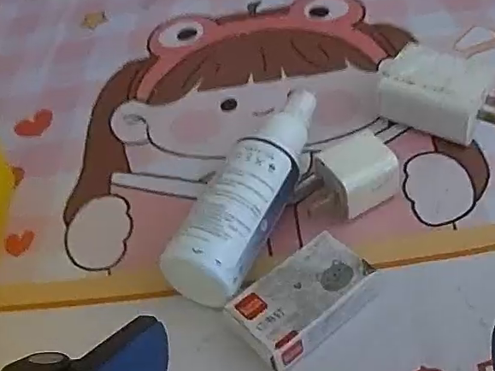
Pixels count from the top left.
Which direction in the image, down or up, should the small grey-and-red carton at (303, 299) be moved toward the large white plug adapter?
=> Up
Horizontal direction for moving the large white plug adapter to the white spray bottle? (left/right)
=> Left
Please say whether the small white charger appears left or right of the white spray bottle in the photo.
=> Right
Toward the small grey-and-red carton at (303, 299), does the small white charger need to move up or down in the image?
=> Down
